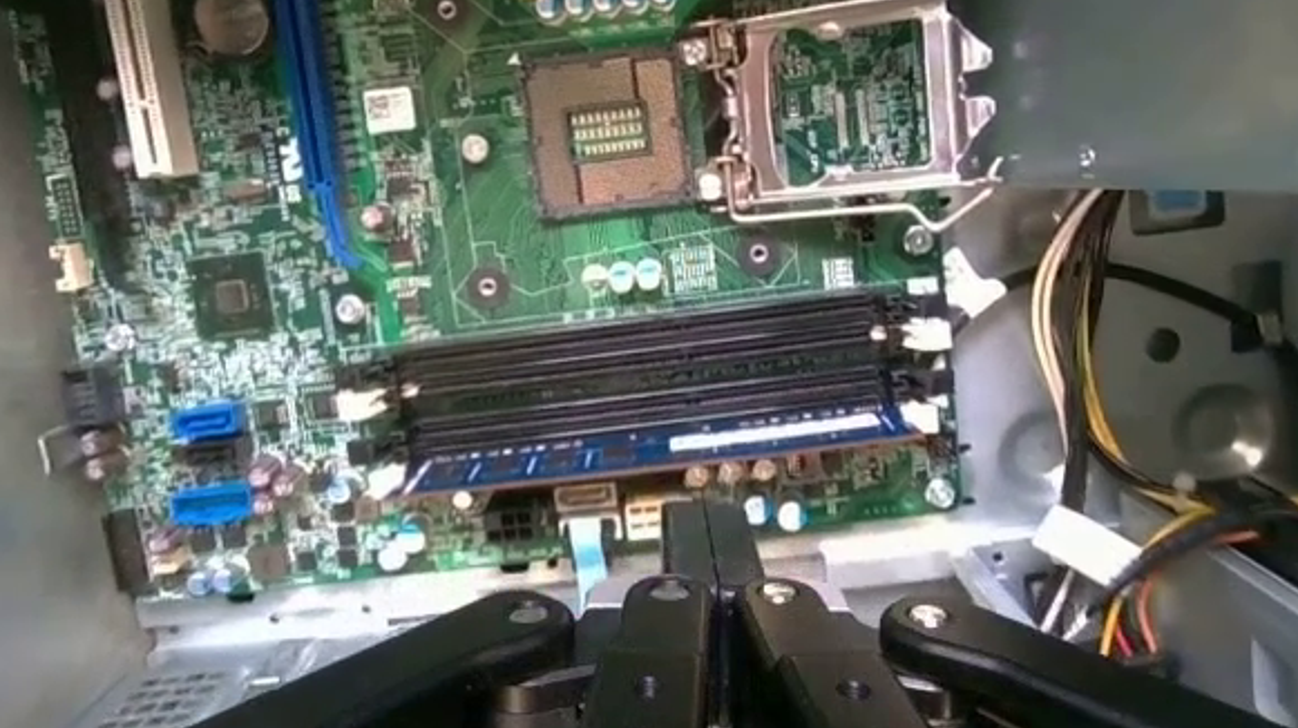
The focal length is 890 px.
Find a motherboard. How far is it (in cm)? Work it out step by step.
Location: (501, 112)
Endpoints: (41, 176), (972, 104)
Apparent span = √((972 - 41)² + (176 - 104)²) = 934 px
Physical span ≈ 24.8 cm
Distance from the camera = focal length × physical span / apparent span = 890 × 24.8 / 934 = 23.6 cm
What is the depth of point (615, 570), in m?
0.242
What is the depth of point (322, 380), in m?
0.248
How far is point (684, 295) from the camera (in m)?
0.242
